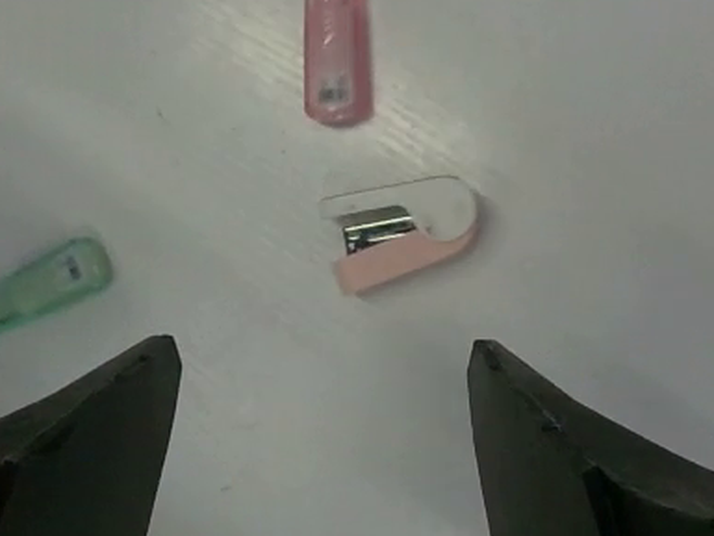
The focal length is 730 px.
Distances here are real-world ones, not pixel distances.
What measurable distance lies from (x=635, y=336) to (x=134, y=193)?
23.2 centimetres

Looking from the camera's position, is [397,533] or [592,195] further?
[397,533]

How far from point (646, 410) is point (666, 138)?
0.367 feet

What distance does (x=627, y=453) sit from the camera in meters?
0.088

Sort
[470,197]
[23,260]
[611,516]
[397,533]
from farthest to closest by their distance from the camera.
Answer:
[23,260] > [397,533] > [470,197] > [611,516]

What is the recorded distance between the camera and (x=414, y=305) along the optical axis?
1.045 feet

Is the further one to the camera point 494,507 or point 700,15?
point 700,15

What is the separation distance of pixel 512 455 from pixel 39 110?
31.4 centimetres

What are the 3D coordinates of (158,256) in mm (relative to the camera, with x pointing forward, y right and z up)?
(342, -93, 5)

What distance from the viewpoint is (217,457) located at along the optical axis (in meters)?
0.343

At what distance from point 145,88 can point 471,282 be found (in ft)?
0.573

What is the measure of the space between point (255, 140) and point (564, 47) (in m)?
0.138

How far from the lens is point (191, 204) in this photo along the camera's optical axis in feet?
1.103

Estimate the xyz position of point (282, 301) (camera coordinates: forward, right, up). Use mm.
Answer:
(331, -34, -15)

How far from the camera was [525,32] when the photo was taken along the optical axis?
301 mm

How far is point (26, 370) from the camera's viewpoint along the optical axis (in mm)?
361

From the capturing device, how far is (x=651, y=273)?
0.976ft

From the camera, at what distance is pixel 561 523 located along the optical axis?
3.36 inches

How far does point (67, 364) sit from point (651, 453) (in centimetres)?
32.2

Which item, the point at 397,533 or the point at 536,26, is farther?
the point at 397,533

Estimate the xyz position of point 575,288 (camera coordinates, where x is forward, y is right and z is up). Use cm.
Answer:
(30.4, 9.1, -0.9)

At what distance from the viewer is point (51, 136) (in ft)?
1.143

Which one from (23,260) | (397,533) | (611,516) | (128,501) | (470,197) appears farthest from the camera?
(23,260)
